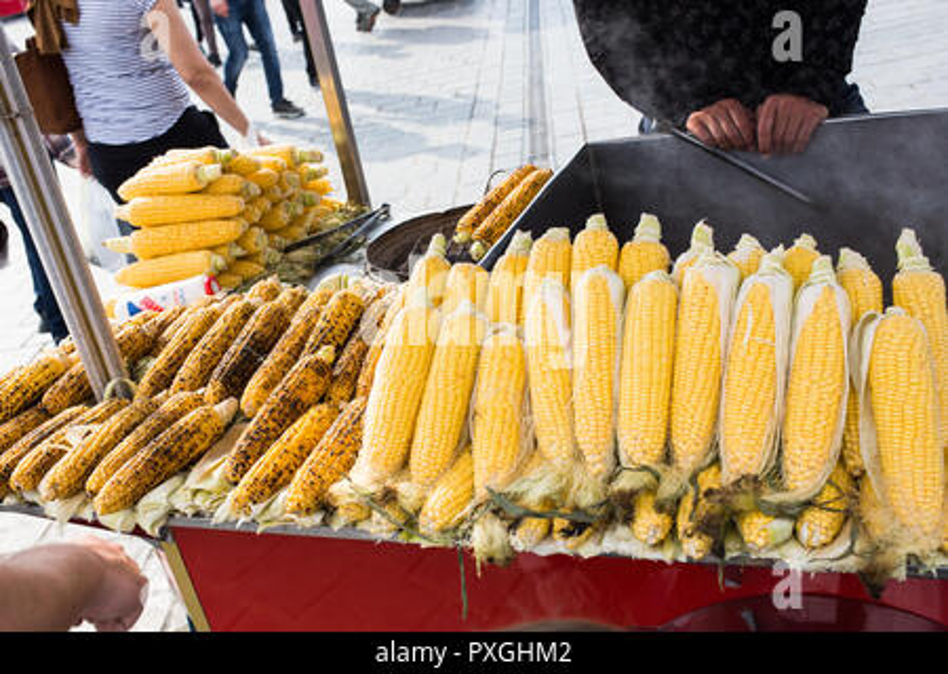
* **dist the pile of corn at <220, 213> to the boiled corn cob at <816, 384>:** 888 mm
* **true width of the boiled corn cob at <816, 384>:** 45 mm
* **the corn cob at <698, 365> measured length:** 195 mm
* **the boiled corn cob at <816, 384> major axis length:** 187 mm
